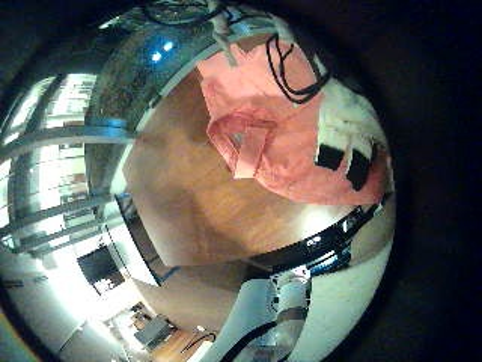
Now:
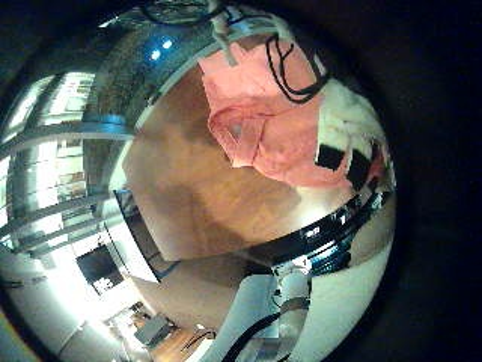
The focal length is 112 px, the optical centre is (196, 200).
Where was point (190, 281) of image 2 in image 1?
[190, 283]
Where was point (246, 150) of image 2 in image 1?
[248, 161]
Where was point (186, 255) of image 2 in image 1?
[185, 262]
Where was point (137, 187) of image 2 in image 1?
[137, 192]
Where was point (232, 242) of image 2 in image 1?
[232, 251]
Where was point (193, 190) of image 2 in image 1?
[193, 198]
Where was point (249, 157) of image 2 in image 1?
[251, 169]
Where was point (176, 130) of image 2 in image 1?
[177, 135]
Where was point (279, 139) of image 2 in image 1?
[282, 149]
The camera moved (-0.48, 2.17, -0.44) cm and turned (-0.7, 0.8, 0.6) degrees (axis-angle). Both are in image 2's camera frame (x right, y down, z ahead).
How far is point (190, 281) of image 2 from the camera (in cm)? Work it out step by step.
Match in image 1: (190, 283)
Lens distortion: too large to triangulate
Depth: about 168.8 cm
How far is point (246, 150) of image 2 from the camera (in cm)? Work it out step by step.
Match in image 1: (248, 161)
Lens distortion: too large to triangulate
Depth: about 22.9 cm
